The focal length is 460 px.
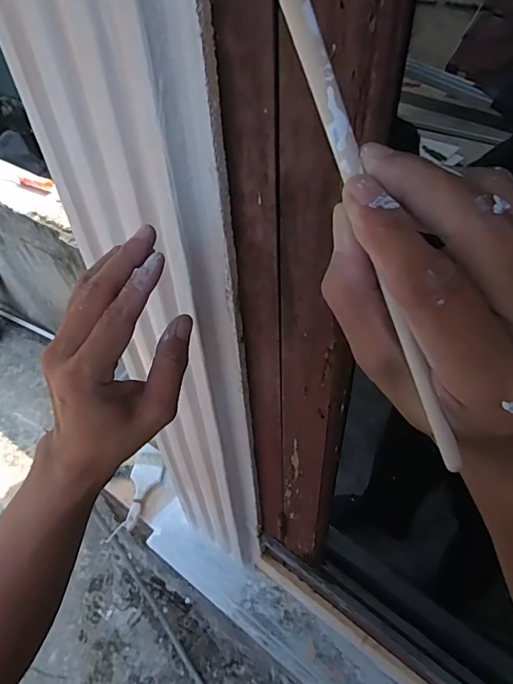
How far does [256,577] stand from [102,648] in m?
0.738

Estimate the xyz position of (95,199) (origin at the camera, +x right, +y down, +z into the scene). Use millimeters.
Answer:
(-149, -132, 425)

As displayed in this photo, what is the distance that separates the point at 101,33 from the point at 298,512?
607 mm

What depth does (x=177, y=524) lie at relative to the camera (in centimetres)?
104.4

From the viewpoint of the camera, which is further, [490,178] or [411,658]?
[411,658]

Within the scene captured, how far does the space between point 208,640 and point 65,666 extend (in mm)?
420

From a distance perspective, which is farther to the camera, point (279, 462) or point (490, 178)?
point (279, 462)

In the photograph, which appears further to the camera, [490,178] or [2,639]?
[2,639]

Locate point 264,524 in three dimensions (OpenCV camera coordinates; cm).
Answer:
(1.4, 32.1, 80.7)

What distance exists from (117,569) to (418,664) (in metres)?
1.053

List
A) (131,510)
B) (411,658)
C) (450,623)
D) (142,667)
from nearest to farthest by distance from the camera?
(411,658)
(450,623)
(131,510)
(142,667)

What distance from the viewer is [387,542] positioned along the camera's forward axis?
1422mm

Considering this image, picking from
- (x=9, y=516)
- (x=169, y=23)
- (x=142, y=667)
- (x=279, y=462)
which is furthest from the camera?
(x=142, y=667)

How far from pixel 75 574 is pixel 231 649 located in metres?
0.555

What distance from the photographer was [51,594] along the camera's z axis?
341 millimetres

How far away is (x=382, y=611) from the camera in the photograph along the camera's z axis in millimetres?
808

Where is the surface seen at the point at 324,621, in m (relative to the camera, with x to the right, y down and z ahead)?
(0.131, 0.542, 0.887)

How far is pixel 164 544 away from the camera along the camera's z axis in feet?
3.378

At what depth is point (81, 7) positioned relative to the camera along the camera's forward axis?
29.9cm

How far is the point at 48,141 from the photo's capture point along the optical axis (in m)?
0.415

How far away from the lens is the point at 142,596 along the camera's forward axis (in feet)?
4.632

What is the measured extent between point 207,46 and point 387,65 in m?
0.115

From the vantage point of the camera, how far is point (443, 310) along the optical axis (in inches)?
5.19
